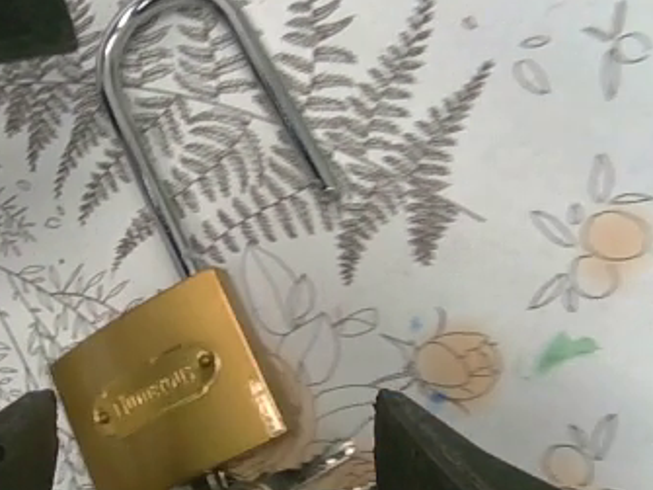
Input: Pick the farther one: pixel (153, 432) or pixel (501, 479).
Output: pixel (153, 432)
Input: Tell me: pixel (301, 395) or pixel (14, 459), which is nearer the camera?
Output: pixel (14, 459)
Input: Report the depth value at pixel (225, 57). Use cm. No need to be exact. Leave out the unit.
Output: 21
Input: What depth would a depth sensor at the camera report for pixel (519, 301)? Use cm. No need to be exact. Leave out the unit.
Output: 18
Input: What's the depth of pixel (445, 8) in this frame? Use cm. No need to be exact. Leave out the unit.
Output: 20
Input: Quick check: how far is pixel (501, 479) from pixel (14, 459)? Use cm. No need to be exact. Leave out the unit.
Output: 7
